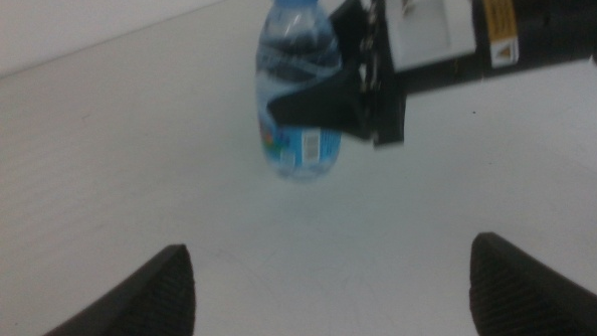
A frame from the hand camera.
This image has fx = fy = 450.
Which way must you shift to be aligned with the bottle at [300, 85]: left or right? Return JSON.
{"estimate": "left"}
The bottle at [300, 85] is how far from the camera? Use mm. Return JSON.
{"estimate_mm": 289}
